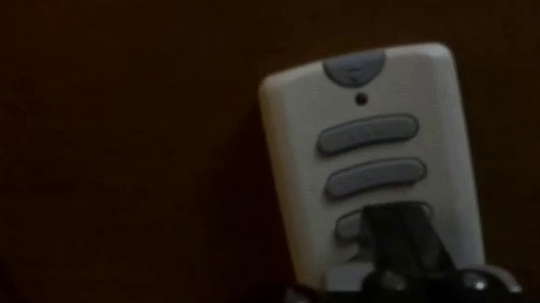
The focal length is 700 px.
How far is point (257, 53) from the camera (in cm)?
19.4
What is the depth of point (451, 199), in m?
0.177
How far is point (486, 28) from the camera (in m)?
0.192
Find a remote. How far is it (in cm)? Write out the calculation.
Position in the image: (359, 110)
Endpoints: (275, 181), (468, 150)
Span in the image = sqrt((468 - 275)^2 + (181 - 150)^2) = 195 px
Actual span: about 4.9 cm
Distance from the camera = focal length * actual span / span in the image = 700 * 4.9 / 195 = 17.6 cm
